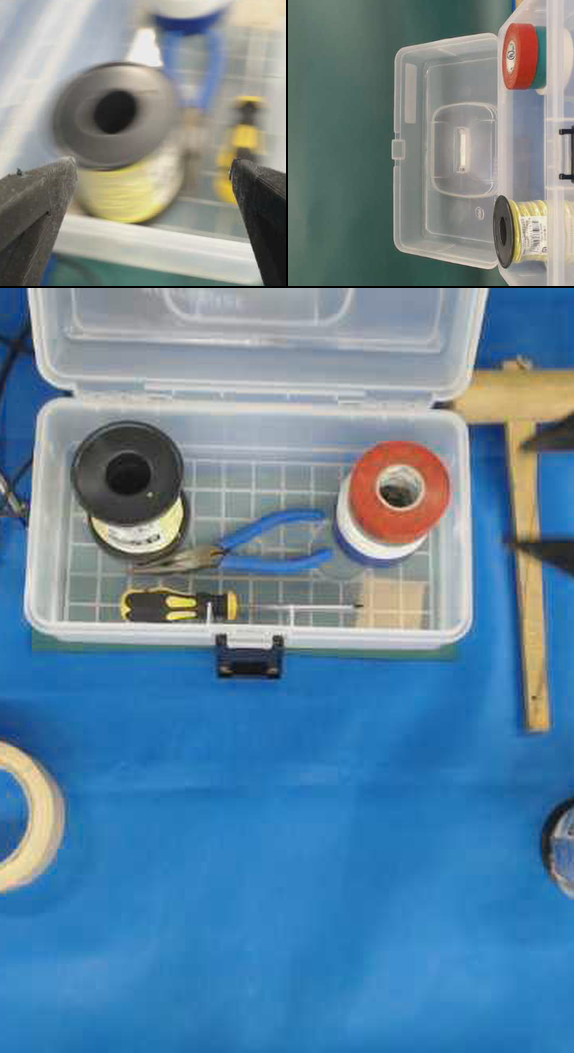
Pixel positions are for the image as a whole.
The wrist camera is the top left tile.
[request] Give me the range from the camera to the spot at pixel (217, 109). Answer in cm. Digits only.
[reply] 37.8
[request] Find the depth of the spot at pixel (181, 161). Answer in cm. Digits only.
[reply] 33.4
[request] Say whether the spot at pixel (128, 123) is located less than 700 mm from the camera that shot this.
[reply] Yes
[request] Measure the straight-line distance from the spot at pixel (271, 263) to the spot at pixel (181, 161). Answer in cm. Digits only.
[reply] 20.6
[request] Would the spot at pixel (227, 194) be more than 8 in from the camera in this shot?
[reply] Yes
